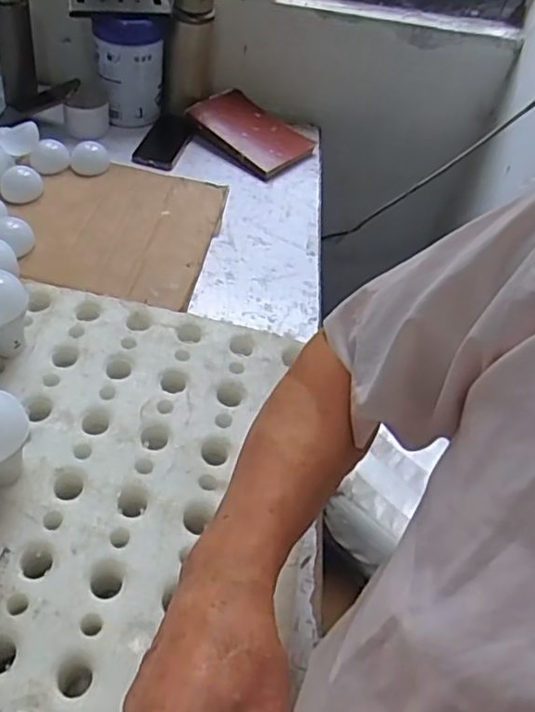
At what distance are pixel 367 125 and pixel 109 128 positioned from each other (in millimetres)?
510

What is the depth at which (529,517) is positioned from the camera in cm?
26.4

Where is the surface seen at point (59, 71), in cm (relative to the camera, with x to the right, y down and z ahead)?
(-40.5, -55.5, 112.1)

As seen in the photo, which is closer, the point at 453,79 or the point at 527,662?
the point at 527,662

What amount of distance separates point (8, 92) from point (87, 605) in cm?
94.6

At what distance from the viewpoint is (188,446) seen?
61.5 cm

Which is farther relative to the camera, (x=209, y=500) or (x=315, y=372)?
(x=209, y=500)

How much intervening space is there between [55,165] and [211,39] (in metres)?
0.364

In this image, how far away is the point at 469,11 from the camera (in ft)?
3.601

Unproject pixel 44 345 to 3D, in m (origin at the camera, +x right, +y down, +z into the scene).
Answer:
(-0.246, -0.013, 0.663)

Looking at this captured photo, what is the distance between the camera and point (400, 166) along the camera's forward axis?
1264mm

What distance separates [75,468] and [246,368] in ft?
0.688

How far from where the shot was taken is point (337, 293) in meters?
1.522

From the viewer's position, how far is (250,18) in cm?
104.4

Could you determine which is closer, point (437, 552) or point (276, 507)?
point (437, 552)

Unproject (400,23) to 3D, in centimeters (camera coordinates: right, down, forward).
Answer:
(23.8, -60.0, 108.1)

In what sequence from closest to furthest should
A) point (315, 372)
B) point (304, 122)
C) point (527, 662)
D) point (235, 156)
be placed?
point (527, 662), point (315, 372), point (235, 156), point (304, 122)

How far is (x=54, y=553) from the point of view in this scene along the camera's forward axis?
0.530m

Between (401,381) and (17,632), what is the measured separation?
0.356m

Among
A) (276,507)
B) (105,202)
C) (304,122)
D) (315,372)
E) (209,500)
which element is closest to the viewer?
(276,507)

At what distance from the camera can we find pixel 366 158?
1254 mm

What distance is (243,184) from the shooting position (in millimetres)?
1037

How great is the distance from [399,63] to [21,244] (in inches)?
30.17
